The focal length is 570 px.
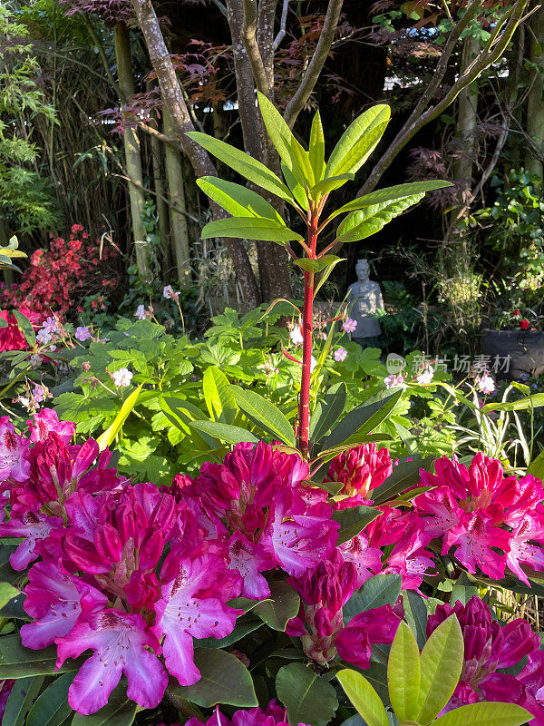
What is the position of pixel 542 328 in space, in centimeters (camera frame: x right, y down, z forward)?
(186, -24, 395)

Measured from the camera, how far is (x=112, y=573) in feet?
1.44

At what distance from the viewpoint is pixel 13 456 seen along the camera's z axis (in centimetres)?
65

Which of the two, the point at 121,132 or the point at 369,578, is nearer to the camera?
the point at 369,578

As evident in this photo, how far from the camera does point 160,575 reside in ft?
1.47

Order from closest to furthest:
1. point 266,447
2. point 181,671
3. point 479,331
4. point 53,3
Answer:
1. point 181,671
2. point 266,447
3. point 479,331
4. point 53,3

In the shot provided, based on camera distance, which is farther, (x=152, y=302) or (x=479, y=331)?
(x=152, y=302)

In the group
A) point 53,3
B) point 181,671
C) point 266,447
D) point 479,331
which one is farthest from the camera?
point 53,3

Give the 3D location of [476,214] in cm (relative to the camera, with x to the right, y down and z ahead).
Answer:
(165, -120, 464)

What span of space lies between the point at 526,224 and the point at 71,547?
15.3 ft

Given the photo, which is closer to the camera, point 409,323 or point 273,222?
point 273,222

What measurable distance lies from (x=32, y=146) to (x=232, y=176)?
5.87 feet

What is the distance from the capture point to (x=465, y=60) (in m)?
4.03

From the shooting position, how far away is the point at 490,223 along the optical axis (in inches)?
183

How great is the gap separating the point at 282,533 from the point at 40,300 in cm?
496

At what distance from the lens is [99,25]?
4.96 meters

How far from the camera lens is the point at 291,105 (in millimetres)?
1980

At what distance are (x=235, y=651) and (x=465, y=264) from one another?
4.31 m

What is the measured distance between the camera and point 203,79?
3877 mm

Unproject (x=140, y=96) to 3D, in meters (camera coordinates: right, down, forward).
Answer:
(-0.88, -1.79, 3.86)

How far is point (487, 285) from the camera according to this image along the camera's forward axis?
4438 millimetres

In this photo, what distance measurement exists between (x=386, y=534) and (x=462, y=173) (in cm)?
455

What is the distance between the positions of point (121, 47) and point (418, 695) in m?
5.09
